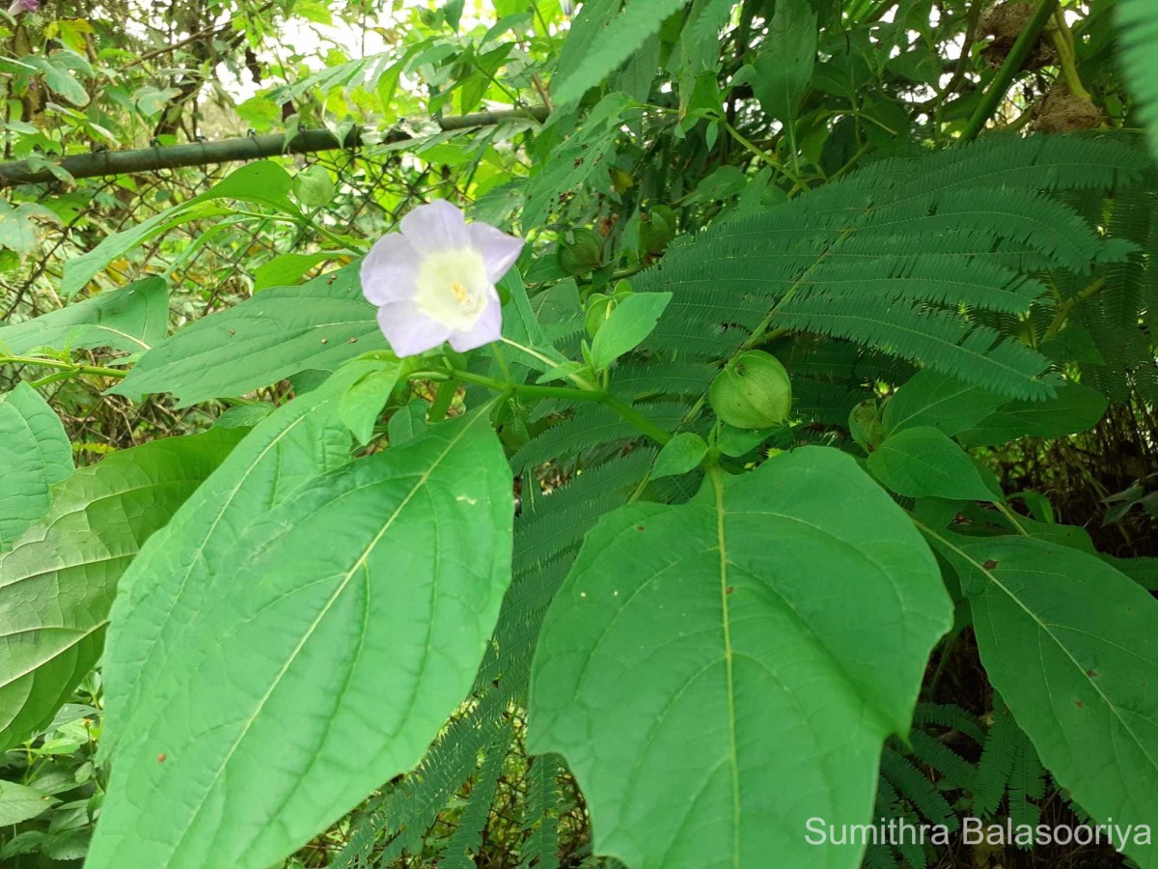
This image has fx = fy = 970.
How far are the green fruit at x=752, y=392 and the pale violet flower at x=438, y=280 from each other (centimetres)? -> 8.5
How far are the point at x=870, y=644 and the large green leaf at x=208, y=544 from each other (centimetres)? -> 14.7
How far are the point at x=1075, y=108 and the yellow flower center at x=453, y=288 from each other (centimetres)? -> 24.7
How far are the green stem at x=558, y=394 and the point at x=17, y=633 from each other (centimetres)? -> 16.0
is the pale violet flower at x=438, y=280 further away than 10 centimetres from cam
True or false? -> true
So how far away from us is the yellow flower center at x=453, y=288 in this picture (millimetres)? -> 242
